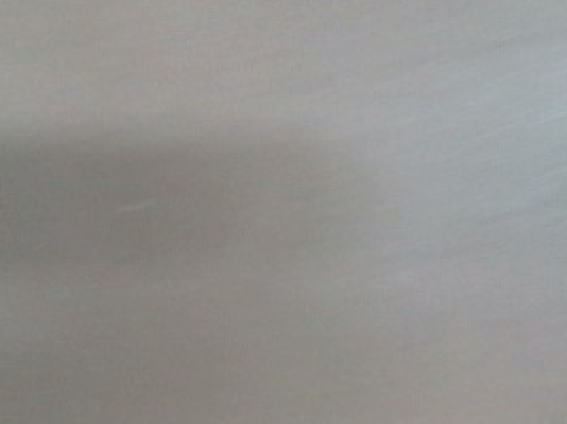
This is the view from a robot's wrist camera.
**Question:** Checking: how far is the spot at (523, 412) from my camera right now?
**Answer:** The depth is 7.8 inches.

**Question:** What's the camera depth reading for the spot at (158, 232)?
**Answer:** Depth: 7.6 inches.

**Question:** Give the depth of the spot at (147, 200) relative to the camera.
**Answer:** 7.6 inches, roughly.

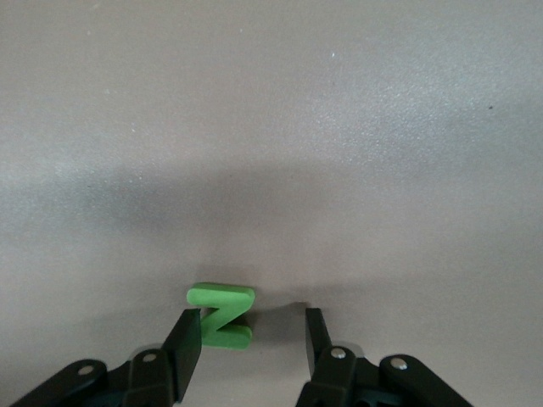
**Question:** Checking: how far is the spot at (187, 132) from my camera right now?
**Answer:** The depth is 6.0 inches.

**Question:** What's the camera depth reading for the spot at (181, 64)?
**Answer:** Depth: 5.9 inches.

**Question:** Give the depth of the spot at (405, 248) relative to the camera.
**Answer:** 6.2 inches, roughly.

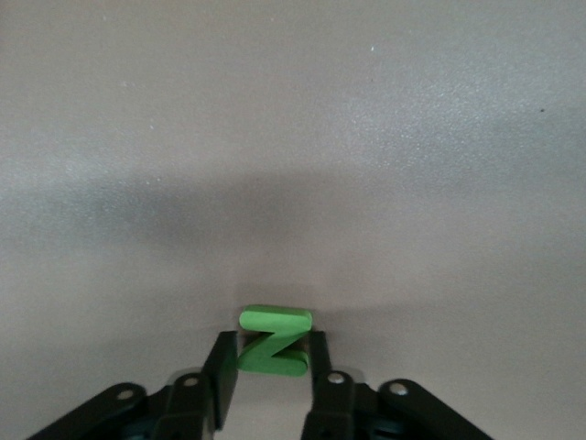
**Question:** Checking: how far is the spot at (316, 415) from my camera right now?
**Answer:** The depth is 3.6 inches.

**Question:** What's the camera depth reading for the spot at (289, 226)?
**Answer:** Depth: 6.2 inches.

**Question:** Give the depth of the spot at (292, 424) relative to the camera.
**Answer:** 6.7 inches, roughly.

